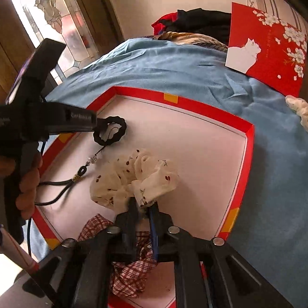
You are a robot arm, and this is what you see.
Depth comparison between the white spotted scrunchie located at (119, 180) and the red checked scrunchie located at (133, 268): which is farther?
A: the white spotted scrunchie B: the red checked scrunchie
-> A: the white spotted scrunchie
what depth is the open red box located at (190, 102) at
A: 0.746 m B: 1.416 m C: 0.393 m D: 0.207 m
-> D: 0.207 m
Which object, the spot at pixel (37, 208) or the spot at pixel (133, 223), has more distance to the camera?
A: the spot at pixel (133, 223) B: the spot at pixel (37, 208)
-> B: the spot at pixel (37, 208)
Relative to the spot at pixel (63, 270), how far back does the spot at pixel (240, 115) sit?
A: 0.479 m B: 0.181 m C: 0.294 m D: 0.111 m
-> B: 0.181 m
closer one? the spot at pixel (171, 172) / the spot at pixel (93, 246)
A: the spot at pixel (171, 172) B: the spot at pixel (93, 246)
-> B: the spot at pixel (93, 246)
